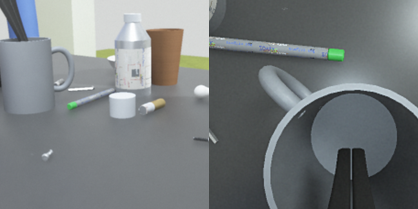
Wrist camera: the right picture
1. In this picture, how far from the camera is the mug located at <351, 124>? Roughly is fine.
21 centimetres.
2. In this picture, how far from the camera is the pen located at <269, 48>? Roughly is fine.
21 centimetres.
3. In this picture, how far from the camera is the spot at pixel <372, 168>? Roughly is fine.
21 centimetres.
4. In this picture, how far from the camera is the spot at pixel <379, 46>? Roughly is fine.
21 centimetres.
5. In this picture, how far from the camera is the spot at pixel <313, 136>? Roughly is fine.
22 centimetres.
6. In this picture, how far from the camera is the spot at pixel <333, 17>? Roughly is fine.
21 centimetres.
